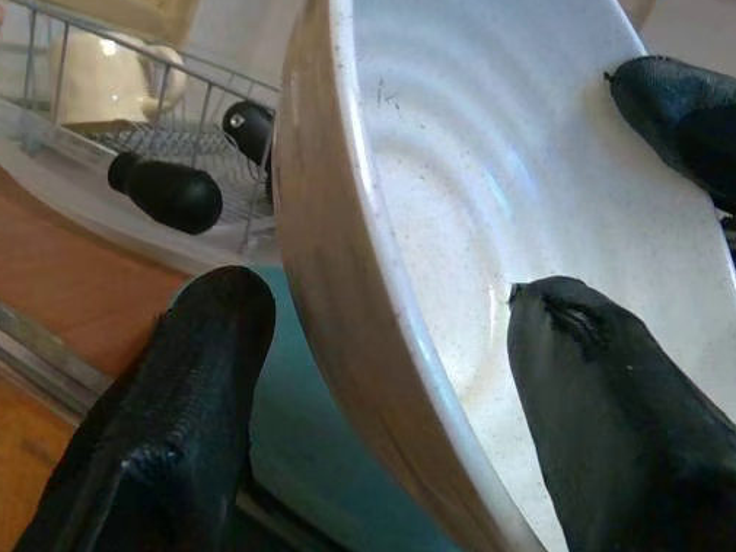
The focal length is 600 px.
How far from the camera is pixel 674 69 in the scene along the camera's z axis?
0.178 metres

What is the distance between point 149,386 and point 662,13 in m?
0.715

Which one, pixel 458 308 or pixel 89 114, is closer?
pixel 458 308

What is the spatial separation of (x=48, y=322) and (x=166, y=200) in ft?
0.404

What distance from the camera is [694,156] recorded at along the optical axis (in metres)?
0.182

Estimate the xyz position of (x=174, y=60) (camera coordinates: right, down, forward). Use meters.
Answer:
(-0.163, -0.181, 0.478)

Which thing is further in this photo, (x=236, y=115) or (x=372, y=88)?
(x=236, y=115)

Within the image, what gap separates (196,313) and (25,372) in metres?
0.201

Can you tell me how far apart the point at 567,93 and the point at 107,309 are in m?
0.250

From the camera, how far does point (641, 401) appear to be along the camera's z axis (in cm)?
6.8

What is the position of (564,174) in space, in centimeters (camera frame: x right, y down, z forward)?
(6.3, -3.3, 19.3)

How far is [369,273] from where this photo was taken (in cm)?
6.7

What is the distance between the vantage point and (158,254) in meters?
0.380

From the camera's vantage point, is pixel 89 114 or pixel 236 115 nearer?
pixel 89 114

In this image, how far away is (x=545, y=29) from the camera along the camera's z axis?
174mm

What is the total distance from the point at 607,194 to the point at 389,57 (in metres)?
0.089

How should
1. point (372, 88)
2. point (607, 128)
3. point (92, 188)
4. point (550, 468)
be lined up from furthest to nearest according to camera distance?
point (92, 188), point (607, 128), point (372, 88), point (550, 468)

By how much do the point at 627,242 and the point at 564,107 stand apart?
0.161 feet

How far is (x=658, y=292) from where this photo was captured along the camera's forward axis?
0.200 metres

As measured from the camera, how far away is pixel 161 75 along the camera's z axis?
1.559 ft

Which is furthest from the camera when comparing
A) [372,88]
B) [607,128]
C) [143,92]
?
[143,92]

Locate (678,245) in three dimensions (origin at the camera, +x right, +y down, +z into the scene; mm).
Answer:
(100, -10, 196)

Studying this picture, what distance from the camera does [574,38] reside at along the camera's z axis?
0.583 feet
